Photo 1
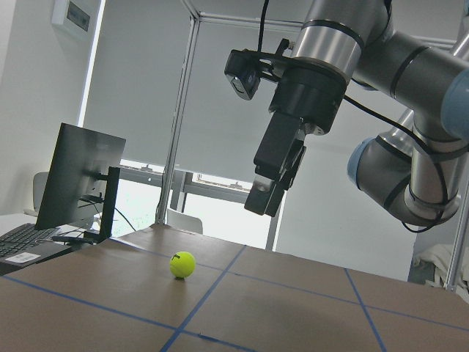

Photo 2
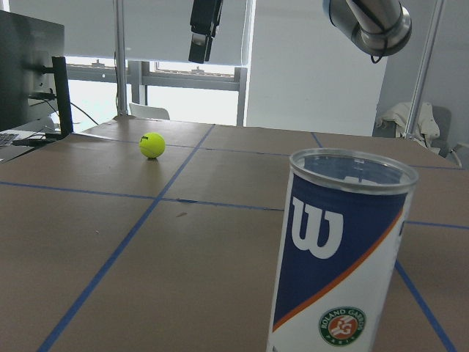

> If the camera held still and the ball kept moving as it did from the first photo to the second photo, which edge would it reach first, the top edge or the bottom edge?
the top edge
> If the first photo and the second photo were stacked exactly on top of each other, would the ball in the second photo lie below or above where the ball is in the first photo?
above
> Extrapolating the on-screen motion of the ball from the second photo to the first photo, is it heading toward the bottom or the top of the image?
the bottom
